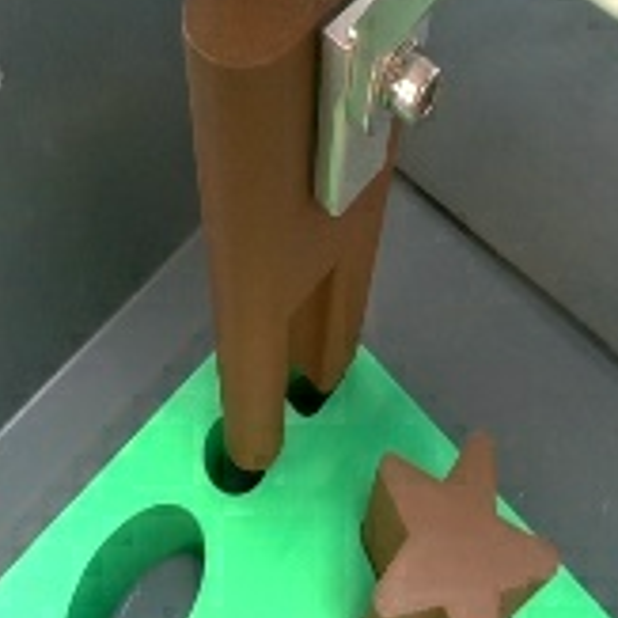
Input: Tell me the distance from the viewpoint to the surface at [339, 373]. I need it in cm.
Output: The z-distance from the camera to the surface at [339, 373] is 24.7 centimeters.
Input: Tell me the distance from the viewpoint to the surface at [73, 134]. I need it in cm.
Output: The z-distance from the camera to the surface at [73, 134] is 26.7 centimeters.
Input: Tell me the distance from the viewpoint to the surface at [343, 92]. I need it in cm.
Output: The z-distance from the camera to the surface at [343, 92] is 11.7 centimeters.
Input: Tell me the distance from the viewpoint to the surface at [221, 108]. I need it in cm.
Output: The z-distance from the camera to the surface at [221, 108] is 11.4 centimeters.
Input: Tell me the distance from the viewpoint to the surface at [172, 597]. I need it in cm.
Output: The z-distance from the camera to the surface at [172, 597] is 25.7 centimeters.
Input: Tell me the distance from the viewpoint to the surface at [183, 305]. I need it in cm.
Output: The z-distance from the camera to the surface at [183, 305] is 32.3 centimeters.
